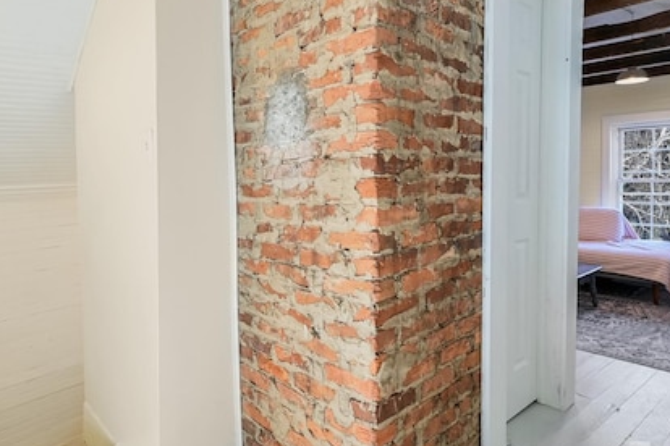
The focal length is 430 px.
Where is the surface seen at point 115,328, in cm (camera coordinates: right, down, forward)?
(-115, 55, 216)

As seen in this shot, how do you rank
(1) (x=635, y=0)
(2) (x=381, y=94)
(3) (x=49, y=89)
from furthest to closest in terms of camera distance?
(1) (x=635, y=0) > (3) (x=49, y=89) > (2) (x=381, y=94)

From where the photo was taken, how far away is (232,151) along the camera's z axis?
6.42 ft

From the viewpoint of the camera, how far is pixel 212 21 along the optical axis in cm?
184

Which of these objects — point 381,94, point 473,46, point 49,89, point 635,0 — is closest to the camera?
point 381,94

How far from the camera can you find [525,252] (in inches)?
99.4

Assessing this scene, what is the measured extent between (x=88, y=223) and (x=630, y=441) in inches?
121

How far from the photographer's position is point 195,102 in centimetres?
180

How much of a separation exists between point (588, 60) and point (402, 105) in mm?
4371

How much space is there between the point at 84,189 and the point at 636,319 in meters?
4.85

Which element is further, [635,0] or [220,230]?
[635,0]

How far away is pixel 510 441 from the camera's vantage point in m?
2.36

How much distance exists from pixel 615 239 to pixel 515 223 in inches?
164

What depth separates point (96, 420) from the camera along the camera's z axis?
2.48m

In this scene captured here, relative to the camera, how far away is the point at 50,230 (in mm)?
2794

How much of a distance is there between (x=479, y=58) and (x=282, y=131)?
2.94ft

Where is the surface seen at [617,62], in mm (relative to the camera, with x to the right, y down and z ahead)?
(3136, -1849, 5248)

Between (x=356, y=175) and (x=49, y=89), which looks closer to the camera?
(x=356, y=175)

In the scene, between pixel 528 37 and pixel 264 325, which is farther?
pixel 528 37

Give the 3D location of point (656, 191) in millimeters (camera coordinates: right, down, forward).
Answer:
(4027, -444, 6120)

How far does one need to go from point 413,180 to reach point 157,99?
3.50 ft

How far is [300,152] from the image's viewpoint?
5.50 feet

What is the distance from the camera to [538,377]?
108 inches
